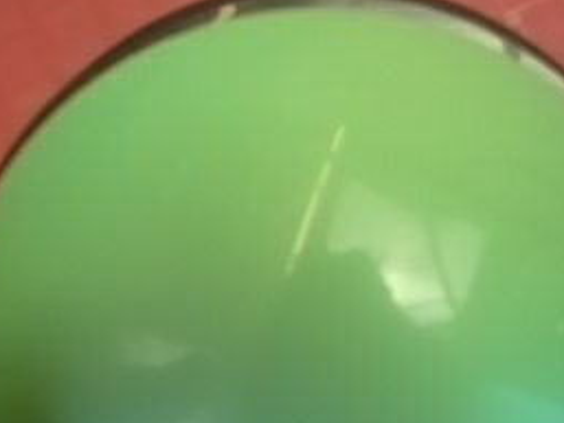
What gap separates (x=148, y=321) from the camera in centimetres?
6.3

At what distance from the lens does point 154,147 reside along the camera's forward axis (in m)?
0.06

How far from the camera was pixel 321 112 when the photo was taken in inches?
2.44

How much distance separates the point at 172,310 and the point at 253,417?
0.01 metres

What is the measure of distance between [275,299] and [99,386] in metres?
0.02

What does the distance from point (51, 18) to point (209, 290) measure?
0.173 ft

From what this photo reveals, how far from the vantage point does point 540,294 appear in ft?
0.20

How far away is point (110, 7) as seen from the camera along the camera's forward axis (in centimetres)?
9.7

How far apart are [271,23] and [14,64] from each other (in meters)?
0.05

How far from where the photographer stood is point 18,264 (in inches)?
2.58

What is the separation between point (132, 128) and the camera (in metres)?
0.06

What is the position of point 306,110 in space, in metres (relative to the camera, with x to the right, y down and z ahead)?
(0.002, -0.009, 0.062)

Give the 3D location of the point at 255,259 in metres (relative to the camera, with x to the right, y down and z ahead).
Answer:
(-0.002, 0.004, 0.062)

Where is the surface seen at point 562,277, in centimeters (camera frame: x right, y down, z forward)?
(2.4, 0.6, 6.1)

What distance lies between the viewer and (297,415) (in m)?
0.06

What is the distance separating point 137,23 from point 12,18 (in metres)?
0.02

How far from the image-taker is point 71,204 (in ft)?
0.21

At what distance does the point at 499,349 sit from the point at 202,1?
5.5cm
